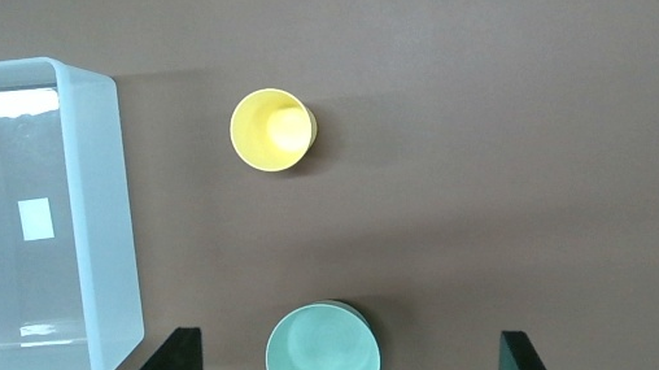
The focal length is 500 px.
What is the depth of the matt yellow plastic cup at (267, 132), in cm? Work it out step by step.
True size ≈ 8.3 cm
Endpoints: (242, 158), (299, 101)
Size in pixels = sqrt((299 - 242)^2 + (158 - 101)^2) = 81 px
Depth = focal length * true size / size in pixels = 500 * 8.3 / 81 = 51.2 cm
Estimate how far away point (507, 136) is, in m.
0.532
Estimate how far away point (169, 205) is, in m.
0.559
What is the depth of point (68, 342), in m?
0.576
